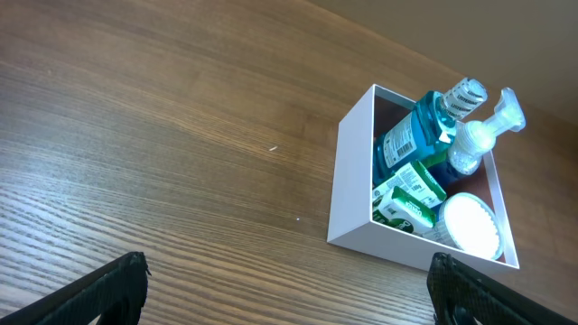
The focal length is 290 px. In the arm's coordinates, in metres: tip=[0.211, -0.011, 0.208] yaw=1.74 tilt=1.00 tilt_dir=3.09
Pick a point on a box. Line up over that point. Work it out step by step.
Box: pixel (358, 234)
Where the gripper would land: (208, 304)
Error right in the picture ≈ 0.140 m
Error up in the picture ≈ 0.069 m
Picture right, in the arm's axes = (cos(yaw), sin(yaw)) = (cos(1.74), sin(1.74)) = (-0.168, 0.986)
Picture up, in the arm's axes = (-sin(yaw), cos(yaw)) = (-0.986, -0.168)
Move = error right × picture right + error up × picture up = 0.140 × (-0.168, 0.986) + 0.069 × (-0.986, -0.168) = (-0.092, 0.126) m
Goal = tip + move = (0.211, -0.011) + (-0.092, 0.126) = (0.119, 0.115) m
Length of the move = √((-0.092)² + 0.126²) = 0.156 m
Lined up before the move (within 0.02 m)? 0.156 ≥ 0.02, so no
